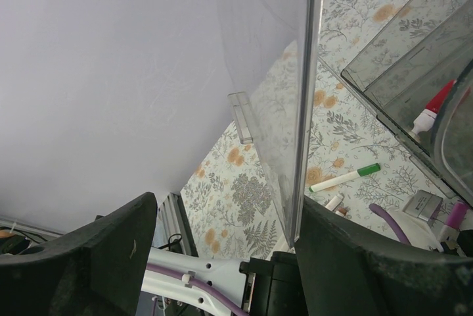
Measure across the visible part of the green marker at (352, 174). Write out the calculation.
True span ≈ 12.1 cm
Edges: (309, 189), (379, 166)
Apparent span = √((379 − 309)² + (189 − 166)²) = 74 px
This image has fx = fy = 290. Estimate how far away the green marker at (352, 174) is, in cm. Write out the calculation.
Distance from the camera = focal length × true span / apparent span = 290 × 12.1 / 74 = 47.4 cm
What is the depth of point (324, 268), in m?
0.095
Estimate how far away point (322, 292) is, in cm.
9.7
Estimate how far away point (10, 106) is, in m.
0.701
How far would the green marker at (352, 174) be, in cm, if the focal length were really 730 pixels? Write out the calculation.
Distance from the camera = focal length × true span / apparent span = 730 × 12.1 / 74 = 119.4 cm
